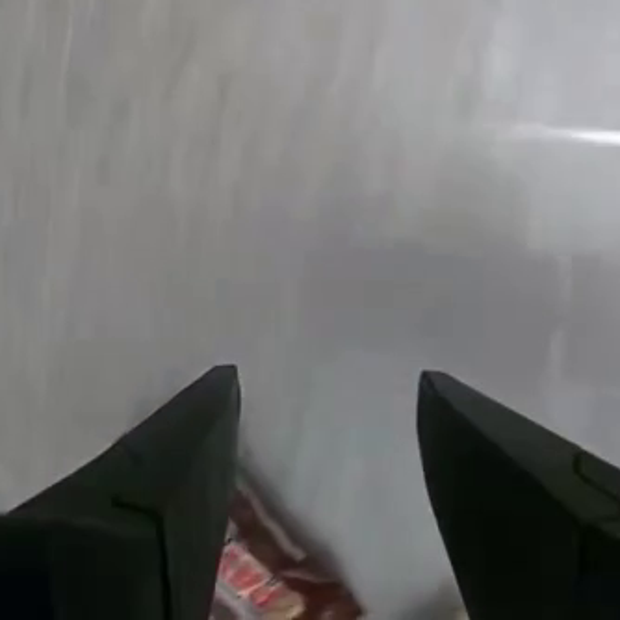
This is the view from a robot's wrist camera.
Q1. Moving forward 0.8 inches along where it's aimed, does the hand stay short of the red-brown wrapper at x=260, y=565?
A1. Yes

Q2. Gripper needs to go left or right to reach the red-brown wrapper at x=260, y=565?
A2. left

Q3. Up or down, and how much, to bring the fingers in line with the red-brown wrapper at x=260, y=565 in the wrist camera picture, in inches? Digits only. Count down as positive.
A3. 3.5

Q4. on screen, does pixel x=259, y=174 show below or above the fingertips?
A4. Above

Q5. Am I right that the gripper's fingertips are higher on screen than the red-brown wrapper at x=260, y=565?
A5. Yes

